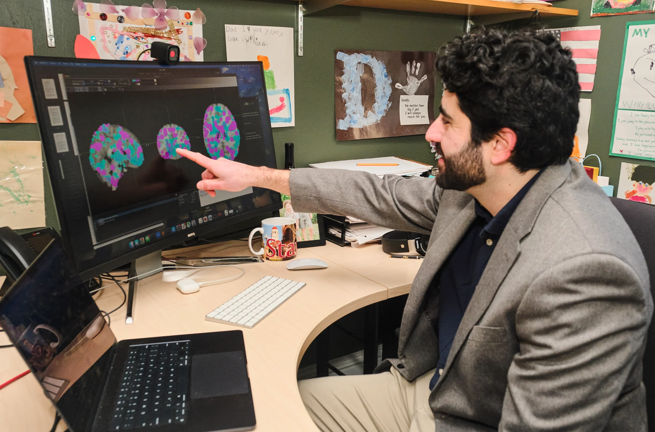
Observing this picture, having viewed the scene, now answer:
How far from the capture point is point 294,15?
174 cm

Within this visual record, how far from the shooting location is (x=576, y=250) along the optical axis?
0.79 m

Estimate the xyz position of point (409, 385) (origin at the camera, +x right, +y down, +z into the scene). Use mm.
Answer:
(204, 420, 1233)

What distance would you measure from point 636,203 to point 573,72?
1.00 ft

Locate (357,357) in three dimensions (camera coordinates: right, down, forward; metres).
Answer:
(0.14, 0.66, 2.30)

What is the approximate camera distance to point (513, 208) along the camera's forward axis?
1.00m

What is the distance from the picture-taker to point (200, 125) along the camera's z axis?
134 centimetres

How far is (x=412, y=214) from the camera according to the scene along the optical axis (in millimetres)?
1341

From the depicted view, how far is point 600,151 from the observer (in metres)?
2.03

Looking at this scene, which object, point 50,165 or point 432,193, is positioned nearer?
point 50,165

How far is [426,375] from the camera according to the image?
4.07 ft

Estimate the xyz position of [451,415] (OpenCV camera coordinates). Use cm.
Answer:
(26, 41, 103)

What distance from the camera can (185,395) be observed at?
2.78 ft

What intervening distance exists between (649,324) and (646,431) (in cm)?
19

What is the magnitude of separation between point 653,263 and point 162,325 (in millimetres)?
995

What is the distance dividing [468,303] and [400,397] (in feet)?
1.02

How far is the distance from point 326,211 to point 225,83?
47 centimetres

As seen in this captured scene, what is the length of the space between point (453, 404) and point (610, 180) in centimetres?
145

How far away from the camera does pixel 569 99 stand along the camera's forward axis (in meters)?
0.96

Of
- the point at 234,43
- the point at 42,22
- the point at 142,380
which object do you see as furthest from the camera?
the point at 234,43

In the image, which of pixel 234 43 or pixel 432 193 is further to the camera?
pixel 234 43

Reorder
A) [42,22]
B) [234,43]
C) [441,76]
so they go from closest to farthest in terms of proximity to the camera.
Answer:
[441,76] → [42,22] → [234,43]

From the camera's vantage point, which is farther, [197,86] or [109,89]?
[197,86]
